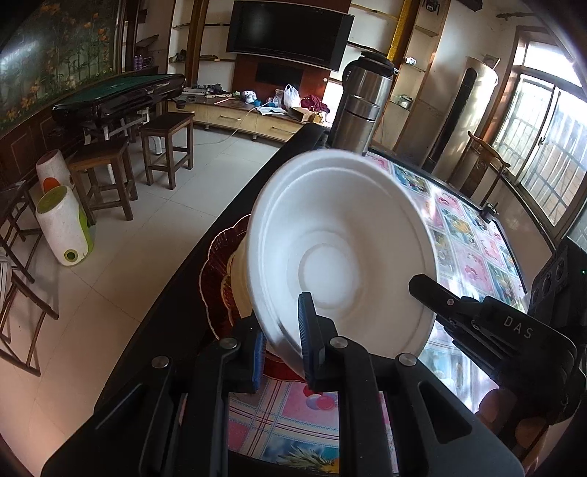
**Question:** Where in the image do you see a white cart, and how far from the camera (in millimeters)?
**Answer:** can't see any white cart

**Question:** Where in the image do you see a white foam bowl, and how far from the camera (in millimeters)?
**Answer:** (x=341, y=257), 163 mm

